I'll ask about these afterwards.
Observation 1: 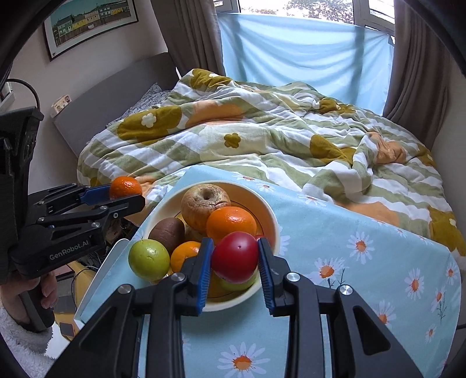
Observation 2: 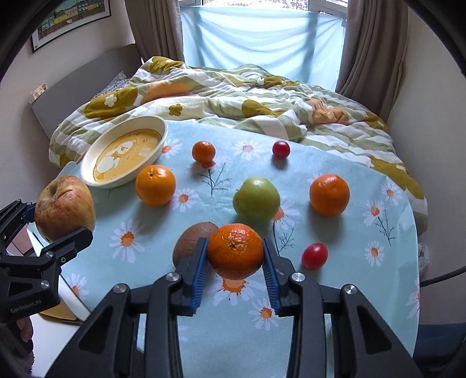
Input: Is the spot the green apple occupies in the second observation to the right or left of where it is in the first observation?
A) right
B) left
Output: A)
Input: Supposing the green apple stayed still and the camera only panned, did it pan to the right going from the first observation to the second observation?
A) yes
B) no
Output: B)
